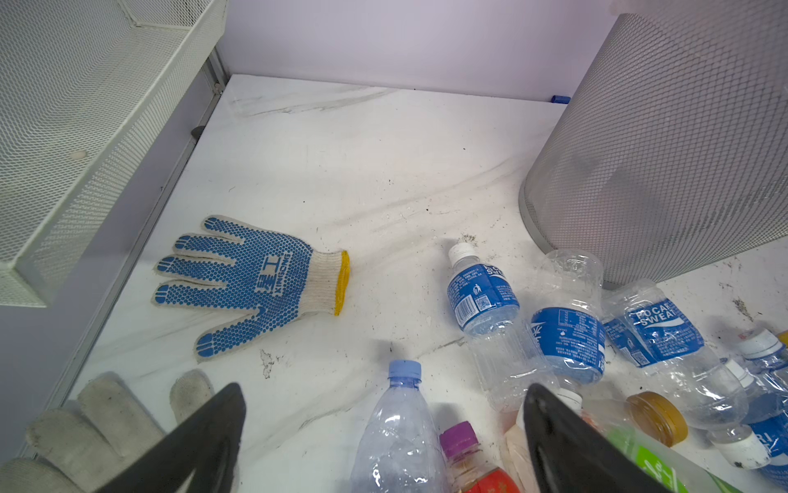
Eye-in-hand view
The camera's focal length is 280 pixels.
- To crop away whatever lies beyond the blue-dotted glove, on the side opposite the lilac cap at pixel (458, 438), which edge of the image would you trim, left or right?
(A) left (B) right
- (A) left
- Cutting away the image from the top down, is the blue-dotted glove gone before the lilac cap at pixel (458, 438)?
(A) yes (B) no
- (A) yes
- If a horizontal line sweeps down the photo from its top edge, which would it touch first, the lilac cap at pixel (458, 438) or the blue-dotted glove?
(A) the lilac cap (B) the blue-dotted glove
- (B) the blue-dotted glove
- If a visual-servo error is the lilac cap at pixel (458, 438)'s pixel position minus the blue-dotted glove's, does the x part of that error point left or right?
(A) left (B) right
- (B) right
